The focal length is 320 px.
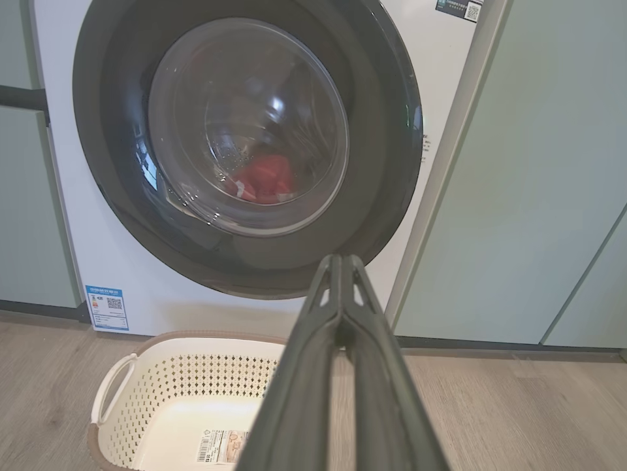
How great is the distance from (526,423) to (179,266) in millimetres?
813

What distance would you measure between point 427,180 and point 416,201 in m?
0.043

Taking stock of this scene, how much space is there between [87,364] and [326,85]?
2.376 ft

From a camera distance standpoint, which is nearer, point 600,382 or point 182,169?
point 182,169

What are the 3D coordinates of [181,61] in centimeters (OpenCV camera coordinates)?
(-19.3, -25.5, 47.9)

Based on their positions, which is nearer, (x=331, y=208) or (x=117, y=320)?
(x=331, y=208)

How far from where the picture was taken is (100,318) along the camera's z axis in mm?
718

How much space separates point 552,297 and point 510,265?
0.174 m

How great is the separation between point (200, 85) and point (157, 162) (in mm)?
144

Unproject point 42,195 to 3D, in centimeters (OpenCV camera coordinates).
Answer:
(-46.2, -6.9, 58.3)

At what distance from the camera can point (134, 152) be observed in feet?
1.737

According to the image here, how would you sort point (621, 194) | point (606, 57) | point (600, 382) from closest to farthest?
point (606, 57) < point (621, 194) < point (600, 382)

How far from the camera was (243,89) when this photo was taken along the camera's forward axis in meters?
0.504

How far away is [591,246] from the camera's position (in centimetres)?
63.7

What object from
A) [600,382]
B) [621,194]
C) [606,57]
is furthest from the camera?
[600,382]

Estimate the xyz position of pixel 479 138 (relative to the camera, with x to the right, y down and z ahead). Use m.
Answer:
(0.283, -0.167, 0.517)

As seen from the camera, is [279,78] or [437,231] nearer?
[279,78]

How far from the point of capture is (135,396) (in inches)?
21.79

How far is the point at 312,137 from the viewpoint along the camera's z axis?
0.522m

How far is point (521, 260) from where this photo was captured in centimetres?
65.0

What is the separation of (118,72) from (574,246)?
2.945 ft

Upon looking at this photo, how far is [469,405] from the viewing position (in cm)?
70.6

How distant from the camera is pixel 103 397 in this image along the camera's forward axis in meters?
0.473
